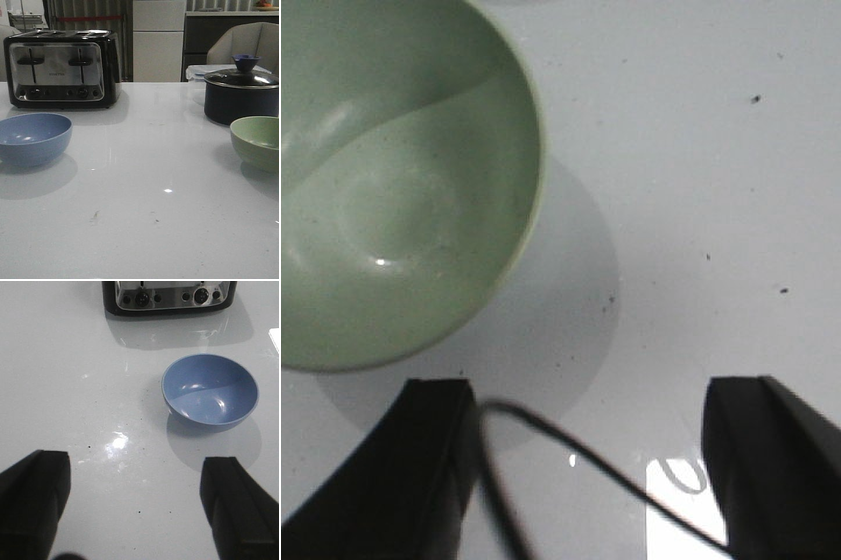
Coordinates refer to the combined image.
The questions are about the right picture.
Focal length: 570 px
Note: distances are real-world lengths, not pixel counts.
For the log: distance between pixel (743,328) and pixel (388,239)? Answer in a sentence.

The distance separating pixel (743,328) and pixel (388,239) is roughly 15.5 centimetres.

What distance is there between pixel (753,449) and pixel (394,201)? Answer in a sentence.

As the crow flies, pixel (753,449) to pixel (394,201) is 20.0 centimetres.

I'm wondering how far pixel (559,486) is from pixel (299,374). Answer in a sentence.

The segment joining pixel (299,374) and pixel (559,486) has a length of 11.7 centimetres.

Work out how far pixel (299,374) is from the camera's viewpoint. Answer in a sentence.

In this image, the depth of pixel (299,374) is roughly 24.5 centimetres.

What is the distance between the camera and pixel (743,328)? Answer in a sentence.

The range from the camera to pixel (743,328) is 23.6 centimetres.

